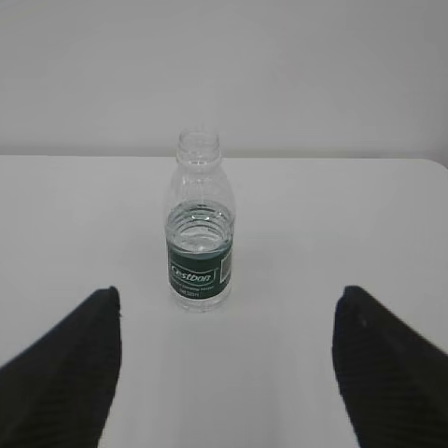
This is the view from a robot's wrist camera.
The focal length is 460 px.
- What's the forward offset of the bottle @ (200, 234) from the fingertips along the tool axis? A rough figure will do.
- 23 cm
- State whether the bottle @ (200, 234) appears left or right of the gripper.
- Left
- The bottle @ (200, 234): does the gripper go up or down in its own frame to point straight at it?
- Down
